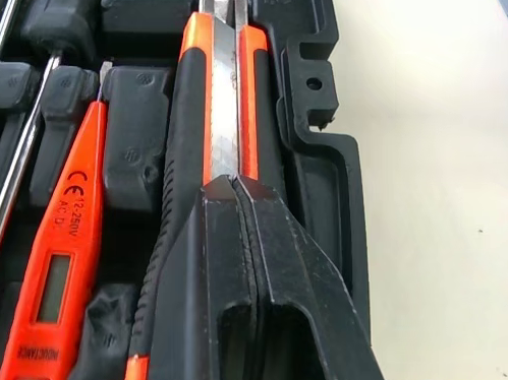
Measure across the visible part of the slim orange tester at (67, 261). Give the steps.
Physical span: about 1.7 cm
Edge pixels: (32, 252), (96, 269)
Apparent span = sqrt((96 - 32)^2 + (269 - 252)^2) = 66 px
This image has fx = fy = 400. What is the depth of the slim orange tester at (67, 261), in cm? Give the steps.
Depth = focal length * physical span / apparent span = 400 * 1.7 / 66 = 10.3 cm
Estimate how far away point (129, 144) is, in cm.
11.9
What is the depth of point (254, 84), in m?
0.124
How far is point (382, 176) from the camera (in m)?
0.137
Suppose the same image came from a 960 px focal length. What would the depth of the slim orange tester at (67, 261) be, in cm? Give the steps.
Depth = focal length * physical span / apparent span = 960 * 1.7 / 66 = 24.7 cm
